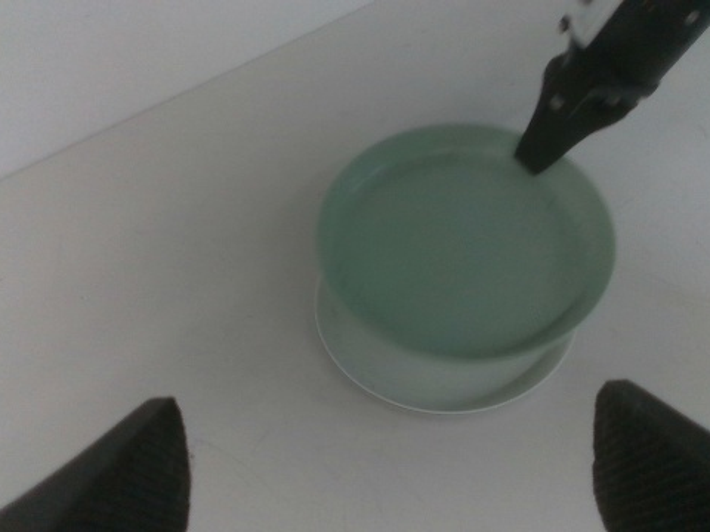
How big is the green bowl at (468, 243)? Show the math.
Real size ≈ 17.7 cm
Edge pixels: (321, 268), (611, 268)
Apparent size = 611 - 321 = 290 px
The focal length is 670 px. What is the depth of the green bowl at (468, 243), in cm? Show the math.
Distance from the camera = focal length × real size / apparent size = 670 × 17.7 / 290 = 40.9 cm
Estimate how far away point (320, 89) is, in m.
0.72
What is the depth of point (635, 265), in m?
0.54
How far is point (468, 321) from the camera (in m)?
0.42
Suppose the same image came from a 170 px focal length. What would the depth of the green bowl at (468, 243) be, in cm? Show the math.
Distance from the camera = focal length × real size / apparent size = 170 × 17.7 / 290 = 10.4 cm
